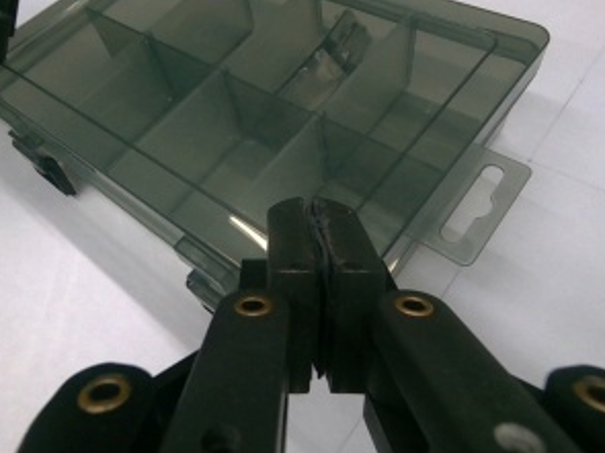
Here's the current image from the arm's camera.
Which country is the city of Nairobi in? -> Kenya
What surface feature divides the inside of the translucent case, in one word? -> Partitions
camera to the surface at (517, 154) longer than camera to the surface at (21, 431)? Answer yes or no. -> Yes.
What is the depth value of the box located at (249, 111)? No need to be exact. Say it as you would aloud. -> Seven inches.
Which one is less deep in the scene, the surface at (526, 277) or the surface at (238, 181)? -> The surface at (526, 277).
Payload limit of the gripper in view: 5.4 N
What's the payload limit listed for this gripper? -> The gripper's listed payload limit is 5.4 N.
Does the surface at (493, 117) lie beyond 3 inches of the camera? Answer yes or no. -> Yes.
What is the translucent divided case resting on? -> A white surface
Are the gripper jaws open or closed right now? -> The gripper is closed.
